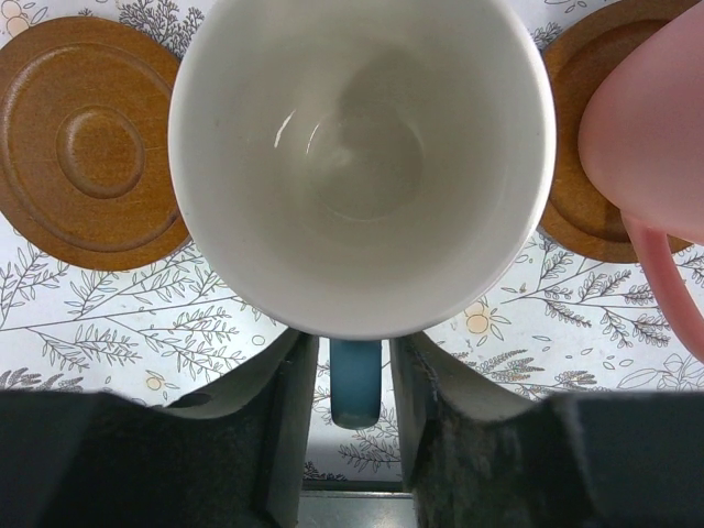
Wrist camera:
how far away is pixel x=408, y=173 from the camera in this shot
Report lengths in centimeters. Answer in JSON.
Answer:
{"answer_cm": 14.5}
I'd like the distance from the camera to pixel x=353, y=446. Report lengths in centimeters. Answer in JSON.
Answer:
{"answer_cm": 22.9}
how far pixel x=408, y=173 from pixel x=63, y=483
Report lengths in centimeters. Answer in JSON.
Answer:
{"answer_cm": 13.0}
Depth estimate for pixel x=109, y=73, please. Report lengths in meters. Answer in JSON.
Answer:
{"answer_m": 0.183}
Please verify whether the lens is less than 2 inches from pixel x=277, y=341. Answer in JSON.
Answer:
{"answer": false}
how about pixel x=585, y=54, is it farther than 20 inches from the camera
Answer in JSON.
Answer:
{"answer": false}
